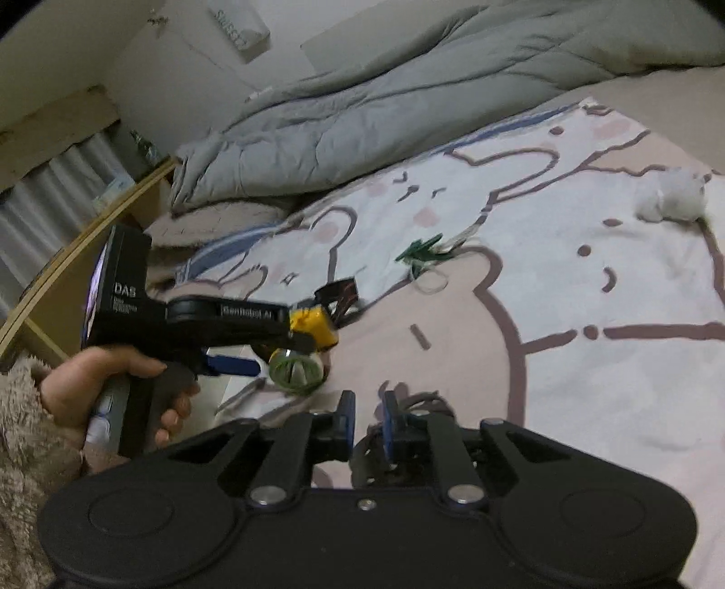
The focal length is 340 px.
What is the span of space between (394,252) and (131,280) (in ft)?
0.959

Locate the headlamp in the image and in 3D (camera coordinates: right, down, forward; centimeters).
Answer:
(323, 327), at (-4.4, 1.1, 31.8)

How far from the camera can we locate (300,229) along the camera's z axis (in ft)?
1.881

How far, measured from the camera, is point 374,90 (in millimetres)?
688

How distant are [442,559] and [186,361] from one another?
0.238 m

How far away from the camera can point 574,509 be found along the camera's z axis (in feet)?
0.149

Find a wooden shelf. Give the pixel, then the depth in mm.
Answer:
(91, 227), 681 mm

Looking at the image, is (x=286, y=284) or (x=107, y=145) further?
(x=107, y=145)

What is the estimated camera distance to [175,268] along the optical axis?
797mm

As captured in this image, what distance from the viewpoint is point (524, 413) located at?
0.613ft

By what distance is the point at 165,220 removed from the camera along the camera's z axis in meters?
0.760

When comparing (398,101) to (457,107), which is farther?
(398,101)

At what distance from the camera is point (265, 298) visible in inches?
20.01

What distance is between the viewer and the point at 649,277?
192mm

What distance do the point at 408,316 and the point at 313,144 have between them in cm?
58.3

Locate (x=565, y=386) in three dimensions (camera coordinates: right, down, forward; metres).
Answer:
(0.122, 0.045, 0.183)

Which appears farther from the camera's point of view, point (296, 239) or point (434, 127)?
point (434, 127)

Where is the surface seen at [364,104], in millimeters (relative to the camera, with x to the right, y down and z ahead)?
(-13, -503, 694)

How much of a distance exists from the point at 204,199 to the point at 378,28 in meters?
0.838
